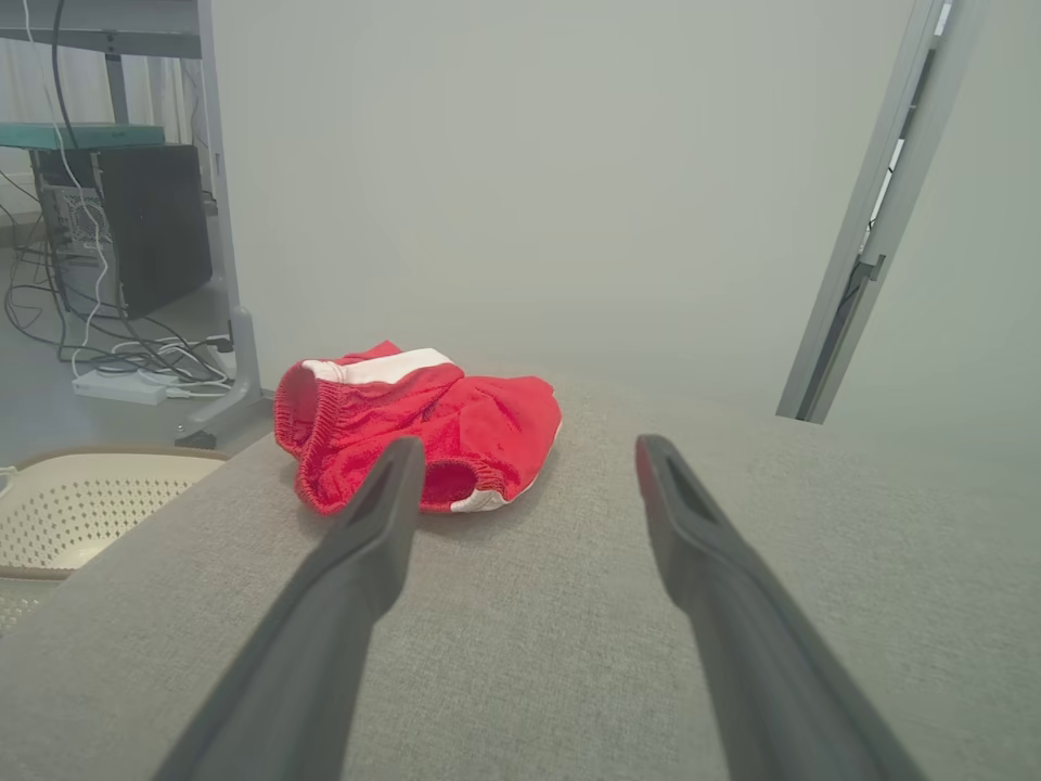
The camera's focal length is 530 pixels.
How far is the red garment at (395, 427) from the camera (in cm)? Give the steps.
True span ≈ 17.5 cm
Endpoints: (275, 428), (558, 426)
Span in pixels = sqrt((558 - 275)^2 + (428 - 426)^2) = 283 px
Distance from the camera = focal length * true span / span in pixels = 530 * 17.5 / 283 = 32.8 cm
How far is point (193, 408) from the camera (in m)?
1.213
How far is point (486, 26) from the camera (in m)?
0.690
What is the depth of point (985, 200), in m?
0.625
